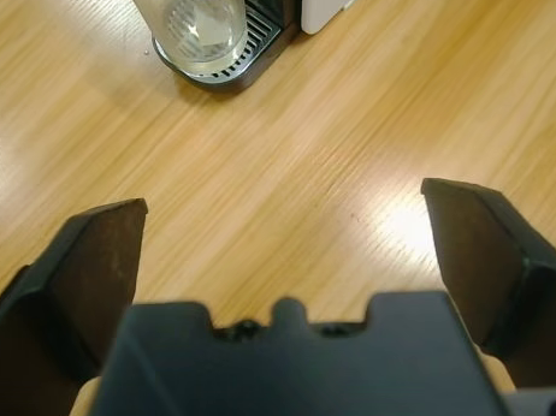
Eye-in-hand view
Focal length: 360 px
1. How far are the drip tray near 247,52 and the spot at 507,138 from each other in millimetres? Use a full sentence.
The drip tray near 247,52 and the spot at 507,138 sit about 210 mm from each other.
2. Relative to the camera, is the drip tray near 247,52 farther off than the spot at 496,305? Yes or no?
yes
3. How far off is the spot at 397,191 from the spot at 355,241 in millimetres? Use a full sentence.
The spot at 355,241 and the spot at 397,191 sit about 50 mm from each other.
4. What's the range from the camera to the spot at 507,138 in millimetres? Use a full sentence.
Looking through the camera, the spot at 507,138 is about 277 mm away.
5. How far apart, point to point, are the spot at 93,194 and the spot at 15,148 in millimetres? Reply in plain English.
Straight-line distance, the spot at 93,194 to the spot at 15,148: 77 mm.
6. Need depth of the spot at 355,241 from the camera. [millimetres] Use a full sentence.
From where the picture was taken, the spot at 355,241 is about 260 mm away.
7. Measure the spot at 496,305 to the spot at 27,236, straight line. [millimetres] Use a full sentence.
The spot at 496,305 and the spot at 27,236 are 302 mm apart.
